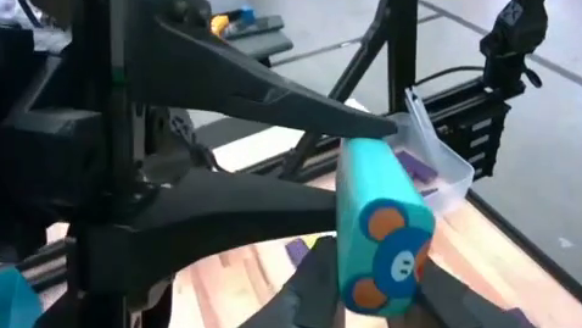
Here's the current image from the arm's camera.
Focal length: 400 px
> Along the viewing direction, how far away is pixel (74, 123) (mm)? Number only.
107
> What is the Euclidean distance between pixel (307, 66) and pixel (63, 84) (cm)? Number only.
263.3
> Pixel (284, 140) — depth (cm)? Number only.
75.2
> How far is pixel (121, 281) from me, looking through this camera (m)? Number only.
0.121
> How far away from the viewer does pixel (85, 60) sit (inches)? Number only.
4.6
